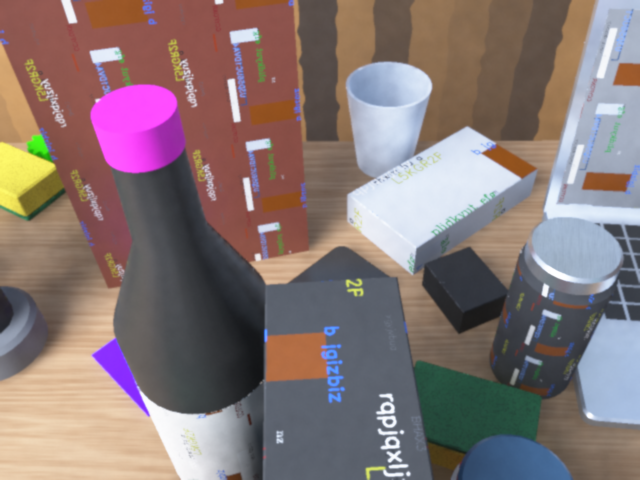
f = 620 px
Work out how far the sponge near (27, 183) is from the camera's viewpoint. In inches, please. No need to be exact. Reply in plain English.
The sponge near (27, 183) is at a depth of 24 inches.
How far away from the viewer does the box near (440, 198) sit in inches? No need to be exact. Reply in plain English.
In this image, the depth of the box near (440, 198) is roughly 22 inches.
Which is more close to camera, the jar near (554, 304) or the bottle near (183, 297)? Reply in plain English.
Comparing the jar near (554, 304) with the bottle near (183, 297), the nearer to the camera is the bottle.
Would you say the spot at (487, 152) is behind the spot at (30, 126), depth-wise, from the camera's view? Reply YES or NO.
NO
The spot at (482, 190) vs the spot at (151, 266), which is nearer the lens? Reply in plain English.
Of the spot at (482, 190) and the spot at (151, 266), the camera is closer to the spot at (151, 266).
